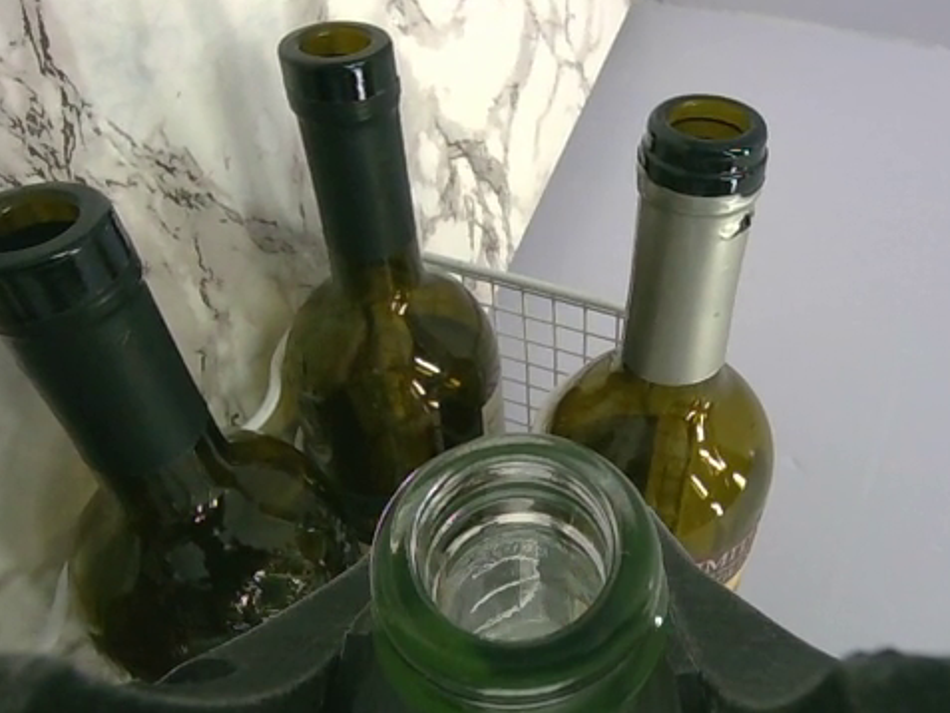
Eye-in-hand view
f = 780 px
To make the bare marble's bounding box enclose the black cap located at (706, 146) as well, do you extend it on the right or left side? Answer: Right.
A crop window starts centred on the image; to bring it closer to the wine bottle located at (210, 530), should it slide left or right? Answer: Left.
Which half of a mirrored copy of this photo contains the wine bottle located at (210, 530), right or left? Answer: Right.
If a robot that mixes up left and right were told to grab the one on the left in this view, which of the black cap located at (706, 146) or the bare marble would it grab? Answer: The black cap.
